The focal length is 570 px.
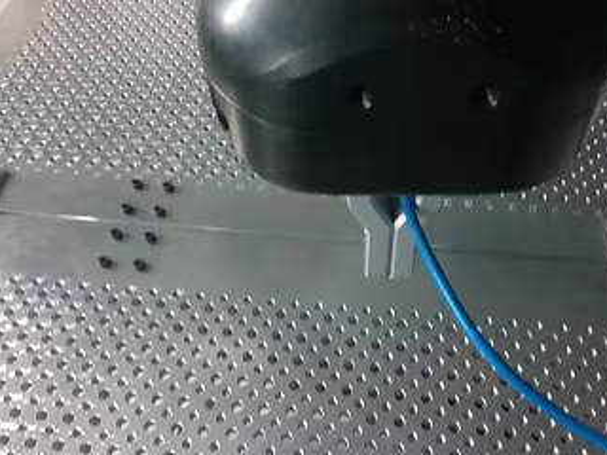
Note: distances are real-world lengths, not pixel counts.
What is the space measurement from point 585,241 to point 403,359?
8.14 inches

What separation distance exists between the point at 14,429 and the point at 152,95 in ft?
1.204

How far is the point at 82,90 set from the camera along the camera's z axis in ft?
2.162

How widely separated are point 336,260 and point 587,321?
8.40 inches

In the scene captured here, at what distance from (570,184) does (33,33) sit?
63.8 cm

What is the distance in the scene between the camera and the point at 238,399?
43.1 cm

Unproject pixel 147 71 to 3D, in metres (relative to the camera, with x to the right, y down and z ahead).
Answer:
(-0.176, -0.177, 0.676)

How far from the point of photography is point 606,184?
543 millimetres

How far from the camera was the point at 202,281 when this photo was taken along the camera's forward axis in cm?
49.7

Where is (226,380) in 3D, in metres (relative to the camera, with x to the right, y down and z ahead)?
(-0.058, 0.116, 0.441)

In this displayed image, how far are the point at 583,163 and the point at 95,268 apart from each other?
47.0 cm

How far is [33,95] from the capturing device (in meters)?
0.656

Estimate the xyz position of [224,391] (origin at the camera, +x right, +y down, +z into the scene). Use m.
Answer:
(-0.059, 0.124, 0.438)

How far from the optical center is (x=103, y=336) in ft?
1.539

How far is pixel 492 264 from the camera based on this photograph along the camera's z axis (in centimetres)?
49.4

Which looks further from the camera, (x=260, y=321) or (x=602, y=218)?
(x=602, y=218)

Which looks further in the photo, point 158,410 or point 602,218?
point 602,218

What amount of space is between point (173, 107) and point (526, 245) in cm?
39.2

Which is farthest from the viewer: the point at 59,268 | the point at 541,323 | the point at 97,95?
the point at 97,95

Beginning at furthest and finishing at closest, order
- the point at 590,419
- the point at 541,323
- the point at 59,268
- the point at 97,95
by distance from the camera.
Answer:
the point at 97,95 → the point at 59,268 → the point at 541,323 → the point at 590,419

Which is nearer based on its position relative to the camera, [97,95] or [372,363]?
[372,363]

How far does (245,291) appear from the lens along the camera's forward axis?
0.489 meters

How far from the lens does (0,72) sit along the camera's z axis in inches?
26.85
